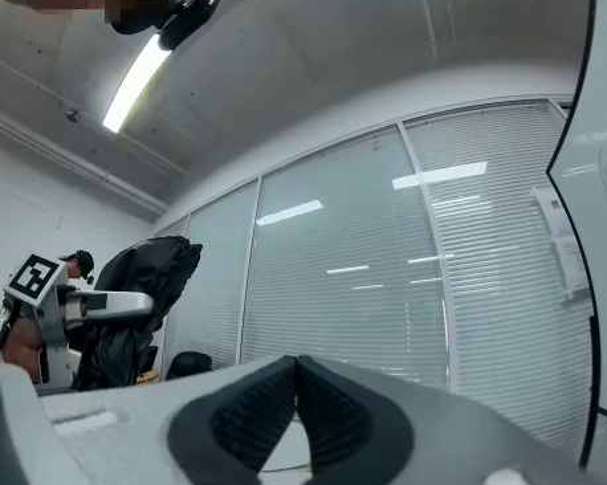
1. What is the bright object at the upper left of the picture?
It is a long ceiling light that is switched on.
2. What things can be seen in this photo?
There are glass panels with blinds, ceiling lights, a person in a black cap, a device with a black-and-white square marker, a crumpled black item and dark gripper fingers.
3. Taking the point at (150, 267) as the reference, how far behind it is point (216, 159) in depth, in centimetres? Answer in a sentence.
Point (216, 159) is farther by 217 cm.
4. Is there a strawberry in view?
No, there is no strawberry in view.
